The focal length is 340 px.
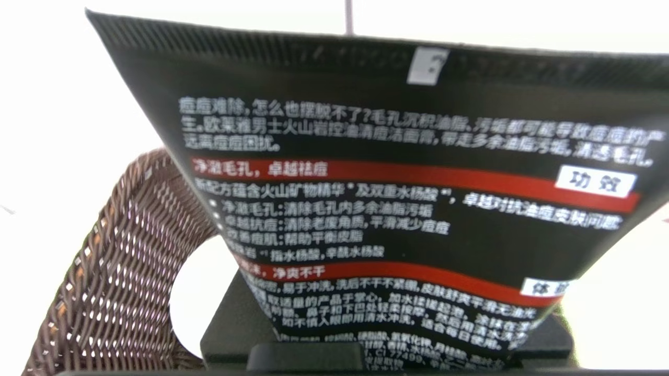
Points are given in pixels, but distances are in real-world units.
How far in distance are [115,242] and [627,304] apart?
40.2 centimetres

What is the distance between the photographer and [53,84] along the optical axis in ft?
0.808

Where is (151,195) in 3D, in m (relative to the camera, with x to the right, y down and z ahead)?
(-0.146, 0.004, 0.268)

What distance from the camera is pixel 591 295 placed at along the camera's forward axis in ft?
0.922

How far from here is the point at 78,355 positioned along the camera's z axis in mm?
196

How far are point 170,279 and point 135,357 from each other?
0.063 meters

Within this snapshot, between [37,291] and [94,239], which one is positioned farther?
[37,291]

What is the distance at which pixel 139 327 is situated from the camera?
0.793 ft

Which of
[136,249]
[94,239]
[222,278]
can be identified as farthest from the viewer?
[222,278]

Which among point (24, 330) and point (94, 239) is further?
point (24, 330)

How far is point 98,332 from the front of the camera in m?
0.211

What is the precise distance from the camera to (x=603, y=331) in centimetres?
26.3

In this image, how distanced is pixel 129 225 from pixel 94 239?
0.025m

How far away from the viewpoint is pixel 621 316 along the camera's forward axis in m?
0.269

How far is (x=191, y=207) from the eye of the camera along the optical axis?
300 mm

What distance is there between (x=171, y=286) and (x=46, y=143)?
0.568ft

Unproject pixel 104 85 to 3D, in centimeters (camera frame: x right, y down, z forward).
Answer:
(-17.0, -7.7, 24.6)

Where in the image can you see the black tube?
(397, 209)
